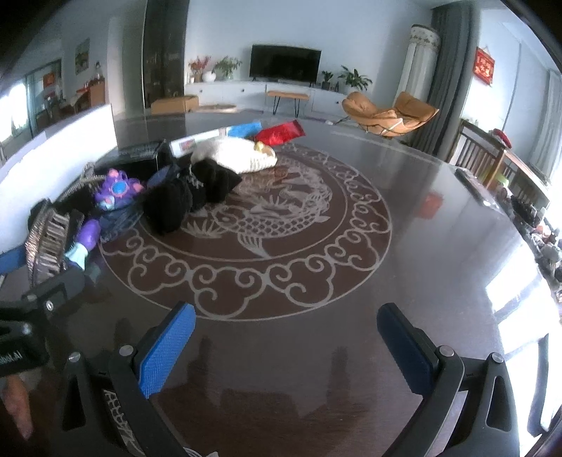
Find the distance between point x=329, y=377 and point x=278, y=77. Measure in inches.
Going straight from point x=329, y=377 to point x=278, y=77 covers 118.0 inches.
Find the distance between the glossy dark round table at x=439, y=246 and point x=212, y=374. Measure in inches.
Going straight from the glossy dark round table at x=439, y=246 to point x=212, y=374 covers 10.3 inches.
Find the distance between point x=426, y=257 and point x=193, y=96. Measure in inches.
Going straight from point x=426, y=257 to point x=193, y=96 covers 122.8 inches.
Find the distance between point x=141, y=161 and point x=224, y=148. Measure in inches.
Going straight from point x=141, y=161 to point x=224, y=148 covers 4.4 inches.
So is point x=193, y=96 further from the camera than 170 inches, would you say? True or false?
False
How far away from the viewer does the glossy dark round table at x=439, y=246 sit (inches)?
The glossy dark round table at x=439, y=246 has a depth from the camera of 8.4 inches.
